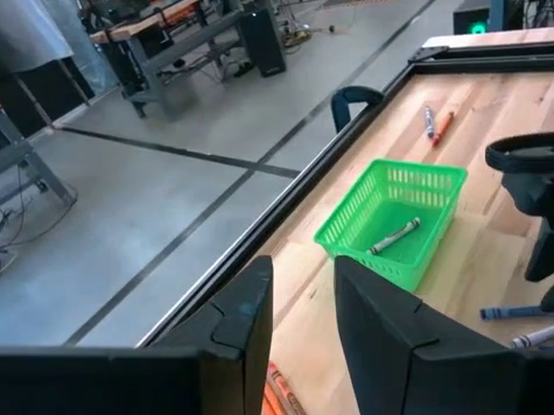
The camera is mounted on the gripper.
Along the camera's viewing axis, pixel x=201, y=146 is 9.6 feet out.
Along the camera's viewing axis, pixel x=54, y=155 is 12.7 feet out.
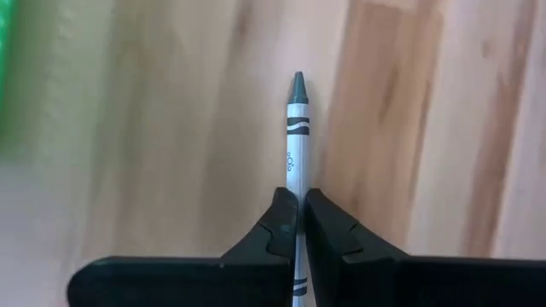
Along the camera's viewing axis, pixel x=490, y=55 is 0.4 feet out.
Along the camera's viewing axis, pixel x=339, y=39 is 0.3 feet out.
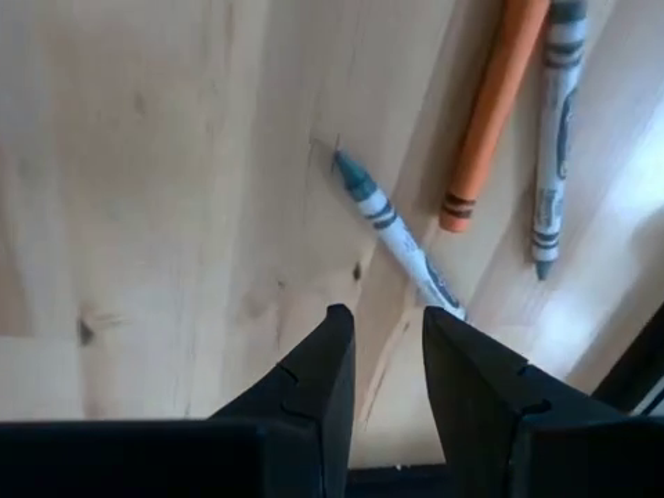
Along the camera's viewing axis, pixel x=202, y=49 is 0.3 feet out.
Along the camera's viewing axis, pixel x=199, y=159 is 0.4 feet out.
